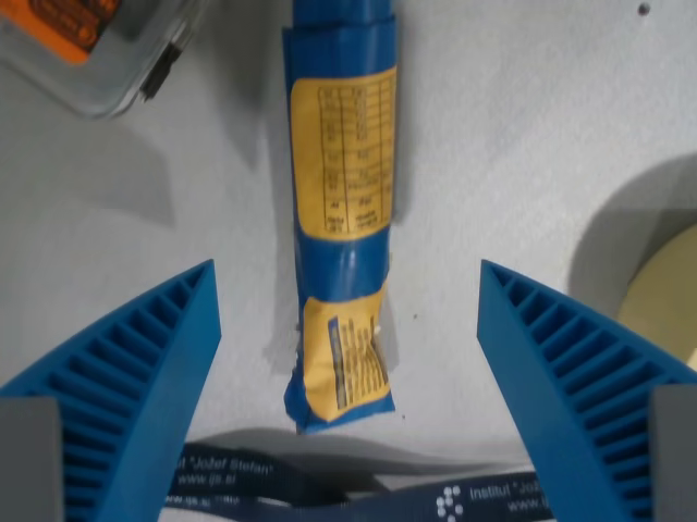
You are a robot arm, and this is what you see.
State how much farther from the camera pixel x=75, y=69 is than pixel x=598, y=417.

About 8.7 centimetres.

Which is the closer of the two, pixel x=489, y=209 or pixel x=124, y=71?

Pixel x=124, y=71.

Say the depth of pixel x=609, y=290.

About 25.3 centimetres.

How far does pixel x=124, y=71 sit from pixel x=598, y=417?

About 15.9 centimetres.

Please determine how far apart pixel x=489, y=209 and pixel x=609, y=290 are.

About 5.9 centimetres.

